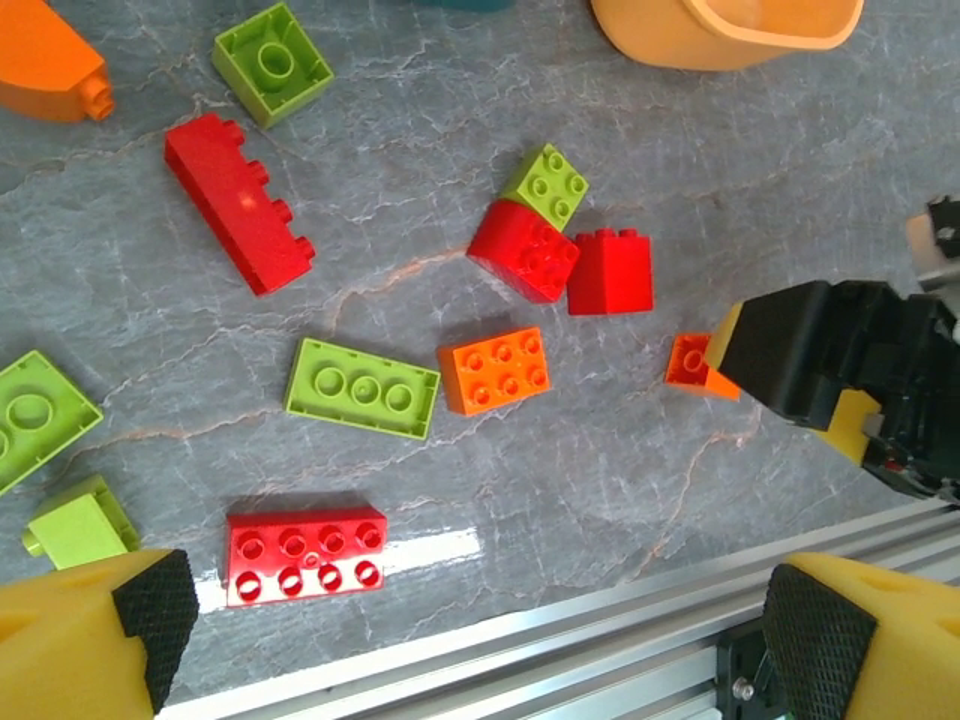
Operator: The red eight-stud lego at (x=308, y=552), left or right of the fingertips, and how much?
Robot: 7.0 cm to the left.
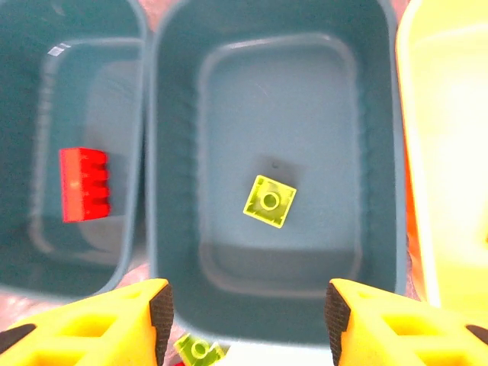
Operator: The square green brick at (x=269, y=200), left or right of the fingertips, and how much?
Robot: 1.7 cm to the right.
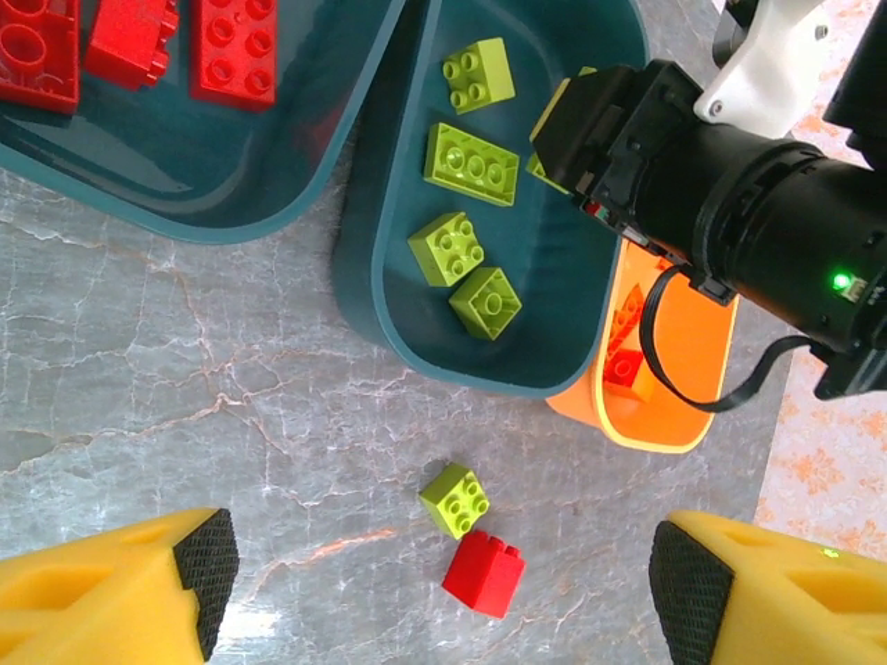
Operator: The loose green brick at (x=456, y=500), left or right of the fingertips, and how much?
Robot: 0.8 cm to the right.
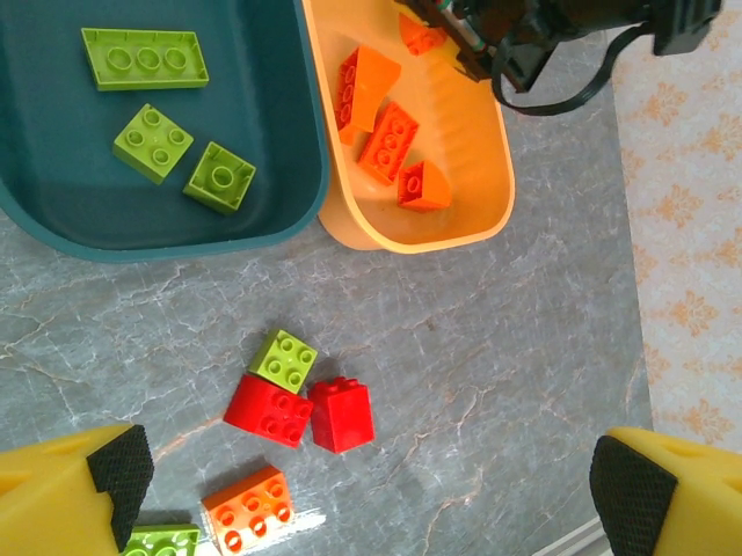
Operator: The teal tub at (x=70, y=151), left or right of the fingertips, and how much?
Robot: 17.0 cm to the left.
